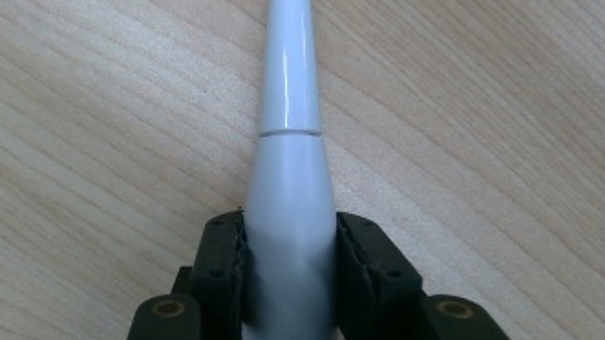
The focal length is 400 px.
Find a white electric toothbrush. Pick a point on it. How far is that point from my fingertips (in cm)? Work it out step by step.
Where the fingertips would meet: pixel (286, 242), depth ≈ 11.2 cm
White electric toothbrush: pixel (289, 183), depth ≈ 8.4 cm
Ahead = object depth - fingertip depth = 8.4 - 11.2 = -2.8 cm
Right of the fingertips ≈ -0.2 cm
Down from the fingertips ≈ -1.4 cm
Distance = sqrt(ahead^2 + right^2 + down^2) = sqrt((-2.8)^2 + (-0.2)^2 + (-1.4)^2) = 3.1 cm
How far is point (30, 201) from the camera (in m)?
0.110
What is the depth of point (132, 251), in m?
0.111
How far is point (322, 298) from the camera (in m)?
0.086
